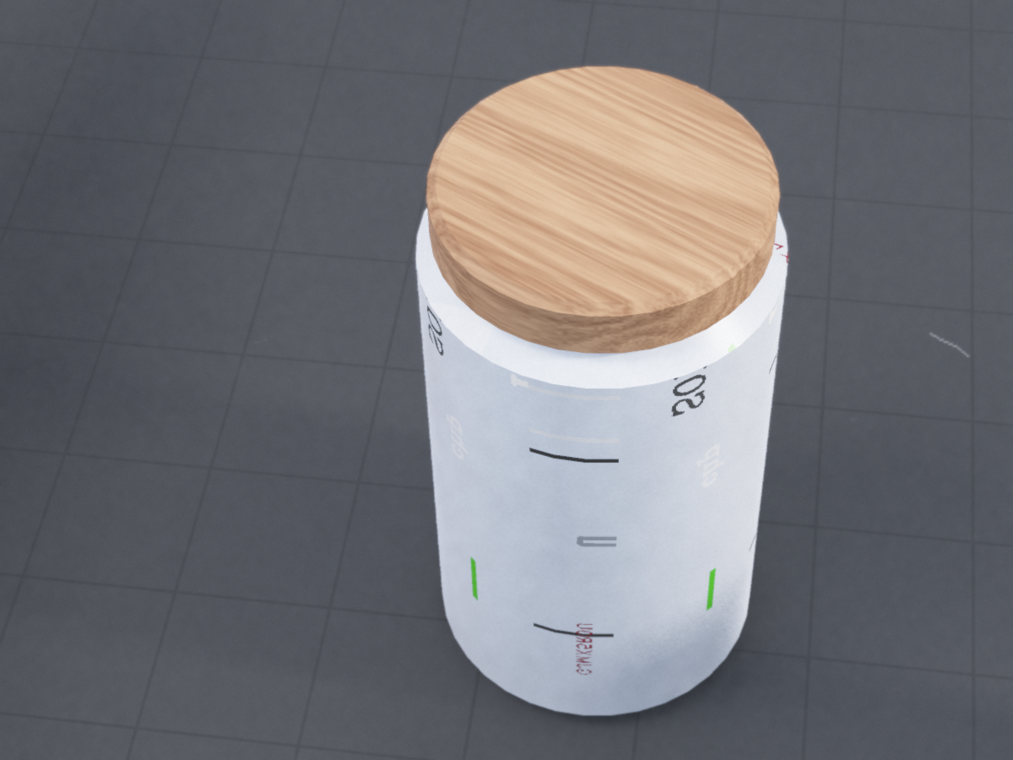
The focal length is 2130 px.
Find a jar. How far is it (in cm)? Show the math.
Position in the image: (599, 381)
Edge pixels: (424, 370), (770, 410)
Apparent size = √((770 − 424)² + (410 − 370)²) = 348 px
Real size ≈ 7.6 cm
Depth = focal length × real size ÷ apparent size = 2130 × 7.6 ÷ 348 = 46.5 cm
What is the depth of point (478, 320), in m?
0.430
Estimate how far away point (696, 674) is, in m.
0.519
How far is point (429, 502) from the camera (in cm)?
56.8
